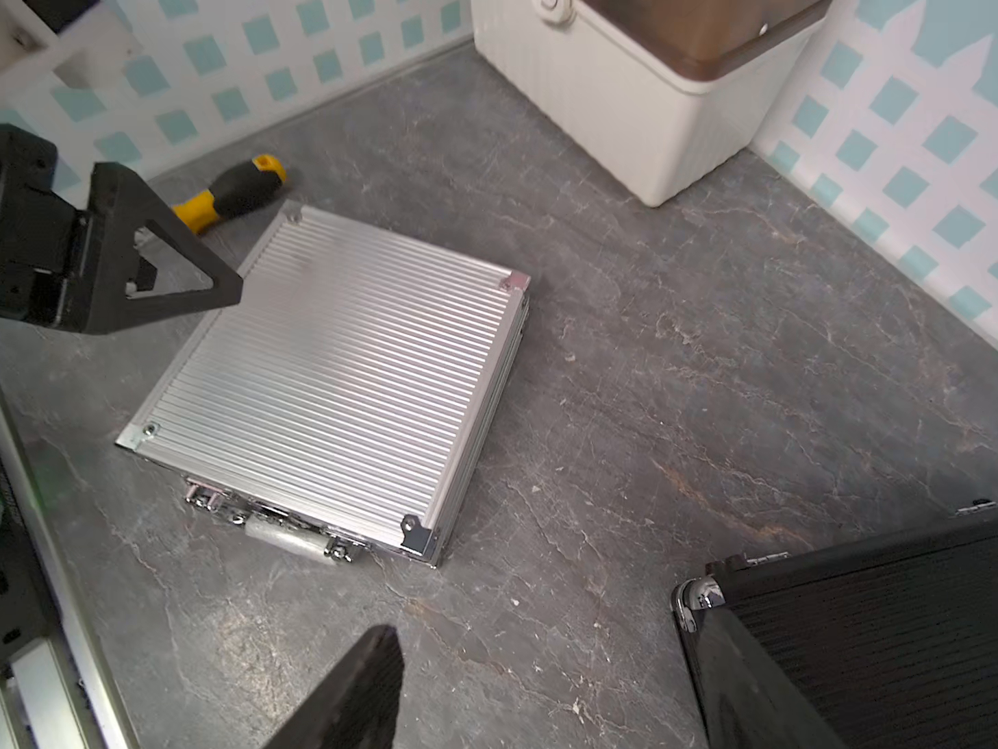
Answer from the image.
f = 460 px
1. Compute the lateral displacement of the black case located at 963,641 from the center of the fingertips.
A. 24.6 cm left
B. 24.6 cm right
B
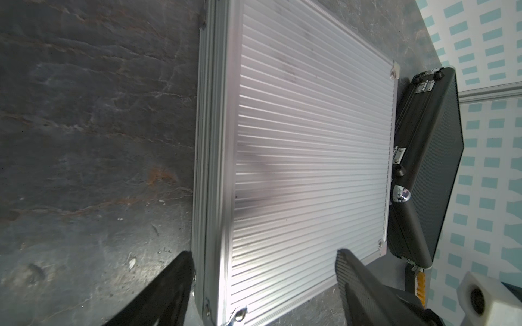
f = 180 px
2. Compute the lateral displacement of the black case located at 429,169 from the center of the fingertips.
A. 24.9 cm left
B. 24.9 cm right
B
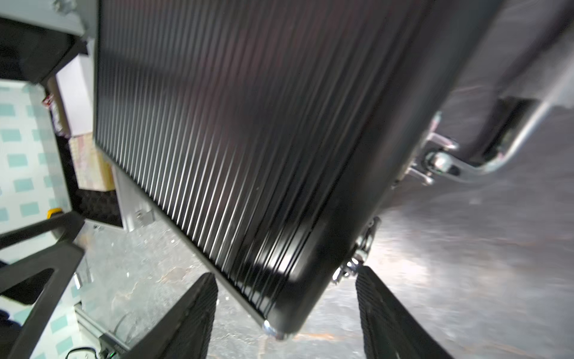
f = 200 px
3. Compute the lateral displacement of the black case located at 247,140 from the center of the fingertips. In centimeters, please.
1.7 cm left
